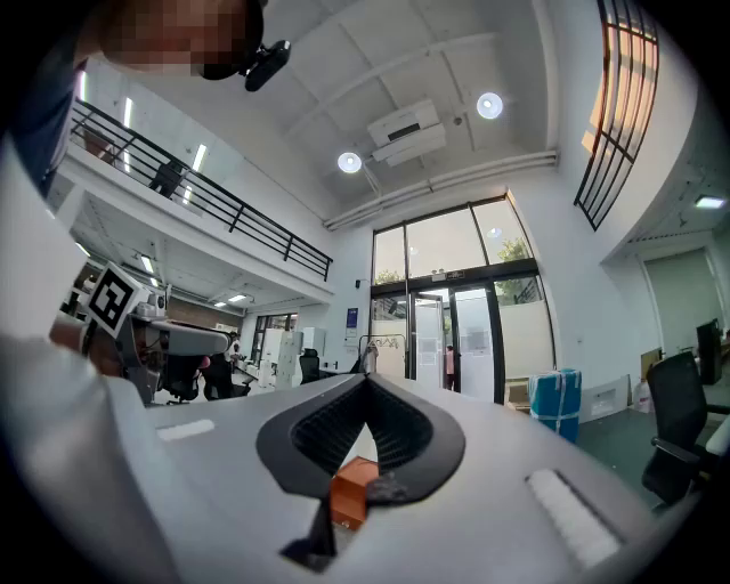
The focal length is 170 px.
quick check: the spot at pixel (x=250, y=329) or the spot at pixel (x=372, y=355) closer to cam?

The spot at pixel (x=372, y=355)

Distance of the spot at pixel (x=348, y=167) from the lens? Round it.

11 ft

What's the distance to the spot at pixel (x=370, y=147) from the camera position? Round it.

11 ft

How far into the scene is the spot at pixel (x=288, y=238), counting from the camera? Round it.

12 ft

